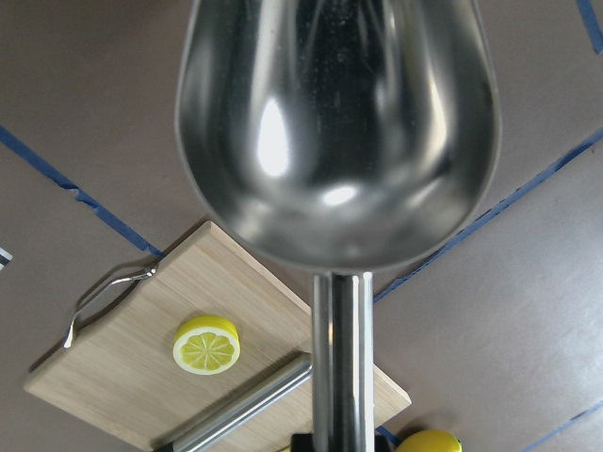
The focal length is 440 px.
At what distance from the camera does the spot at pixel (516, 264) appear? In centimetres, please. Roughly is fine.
roughly 46 centimeters
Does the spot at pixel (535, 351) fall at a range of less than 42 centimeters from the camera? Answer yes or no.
no
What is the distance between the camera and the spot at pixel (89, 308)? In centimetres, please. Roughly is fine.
roughly 38 centimeters
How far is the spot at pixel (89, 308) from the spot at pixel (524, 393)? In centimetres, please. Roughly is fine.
roughly 53 centimeters
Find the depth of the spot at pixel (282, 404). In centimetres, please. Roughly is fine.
roughly 47 centimeters
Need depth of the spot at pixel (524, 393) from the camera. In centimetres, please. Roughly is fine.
roughly 56 centimeters
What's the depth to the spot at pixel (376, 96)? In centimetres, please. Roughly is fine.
roughly 11 centimeters
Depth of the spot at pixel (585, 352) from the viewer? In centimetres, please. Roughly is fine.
roughly 55 centimeters
